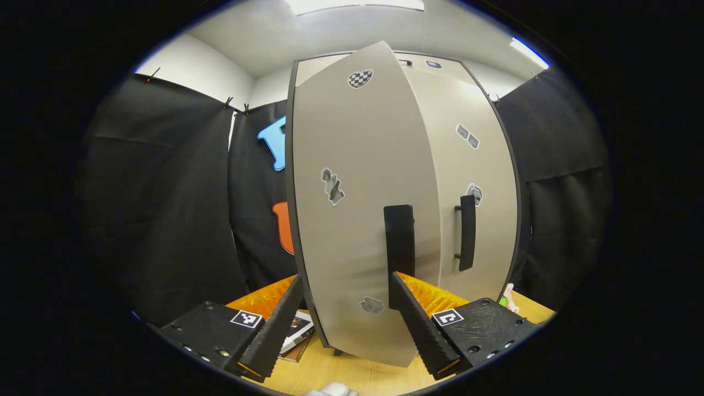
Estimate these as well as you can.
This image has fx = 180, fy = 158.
**Question:** So how far away from us is point <260, 90> in this picture (centimeters)? Round it.
**Answer:** roughly 115 cm

**Question:** Which is nearest the camera out of point <207, 202> and point <267, 311>?
**Answer:** point <267, 311>

**Question:** Not the pixel distance, the real one: how far is point <207, 202> from point <292, 266> (centimeters)? Round it.
**Answer:** roughly 54 cm

**Question:** Distance of point <216, 294> from the lens (centimeters)? Round it.
**Answer:** roughly 52 cm

**Question:** Distance, point <270, 193> to point <276, 157> (centimeters)? Round it.
**Answer:** roughly 21 cm

